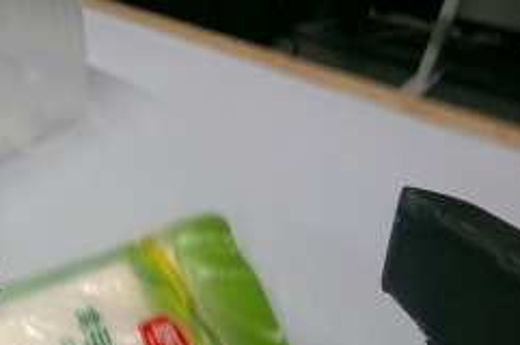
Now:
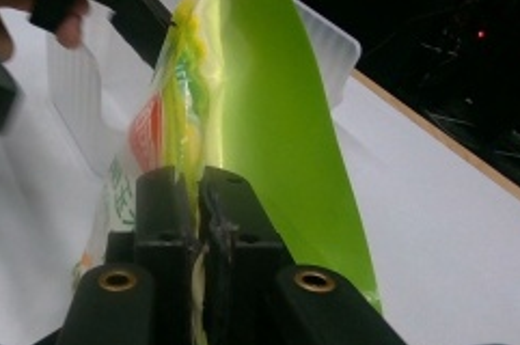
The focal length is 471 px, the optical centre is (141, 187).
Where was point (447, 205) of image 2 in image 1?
[243, 119]
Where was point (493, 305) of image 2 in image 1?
[296, 208]
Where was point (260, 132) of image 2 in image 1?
out of view
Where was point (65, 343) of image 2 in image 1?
on the gripper
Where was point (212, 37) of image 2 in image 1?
out of view
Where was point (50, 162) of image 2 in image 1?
out of view
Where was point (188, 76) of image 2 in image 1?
out of view
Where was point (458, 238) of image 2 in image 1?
[256, 150]
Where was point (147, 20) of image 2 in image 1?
out of view
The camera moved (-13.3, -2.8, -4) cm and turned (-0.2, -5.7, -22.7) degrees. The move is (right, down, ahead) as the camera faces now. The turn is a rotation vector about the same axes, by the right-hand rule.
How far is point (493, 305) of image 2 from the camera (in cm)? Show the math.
In image 1: (296, 208)
Lens distortion: small
Without the rotation = (296, 208) rotated by (0.2, 5.7, 22.7) degrees = (328, 277)
Shift in x = 328 - 493 = -165 px
Pixels from centre = 328 - 141 = 187 px
Depth = (focal length * move right - pixels from centre * move ahead) / shift = (471 * (-13.3) - 187 * (-4)) / (-165) = (-6264.3 - (-748)) / (-165) = -5516.3 / (-165) = 33.4 cm
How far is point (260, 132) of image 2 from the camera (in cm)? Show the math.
In image 1: out of view, so can't triangulate
Estimated depth: about 12.0 cm
